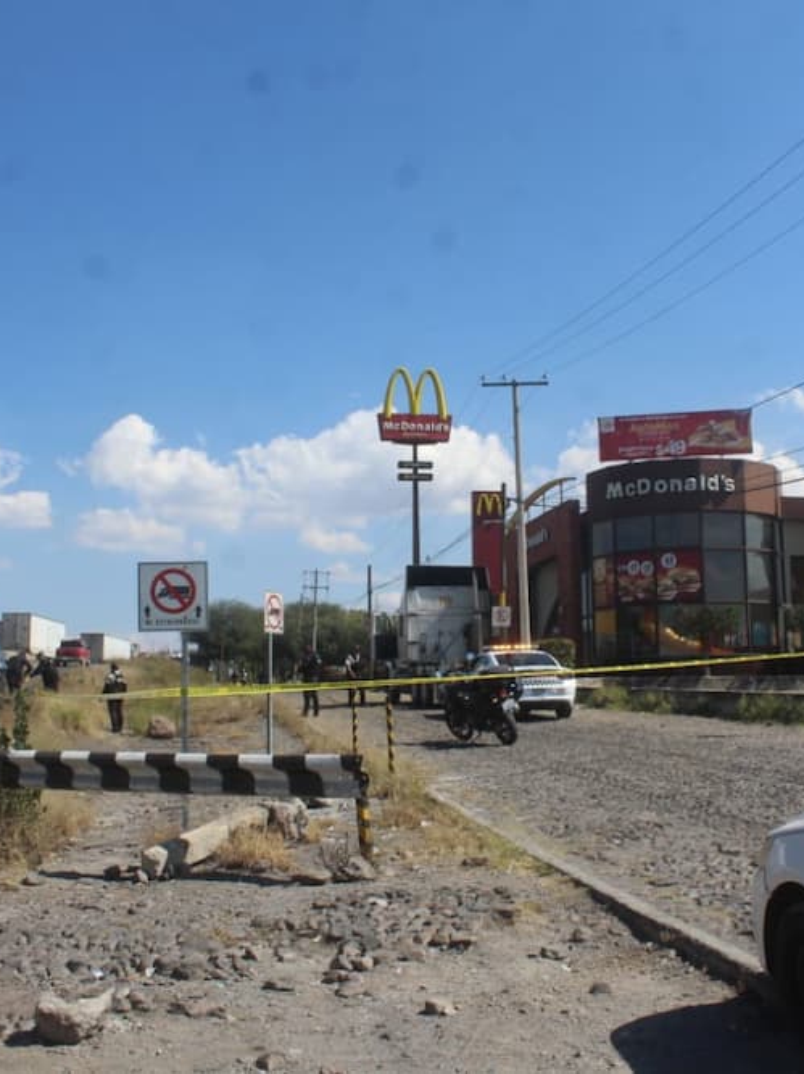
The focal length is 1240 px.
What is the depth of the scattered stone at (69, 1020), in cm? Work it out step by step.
Opposite edges: (33, 1016), (109, 1012)
True size: about 31.5 cm
Size in pixels = sqrt((109 - 33)^2 + (1016 - 1012)^2) = 76 px
Distance from the camera = focal length * true size / size in pixels = 1240 * 31.5 / 76 = 513.9 cm
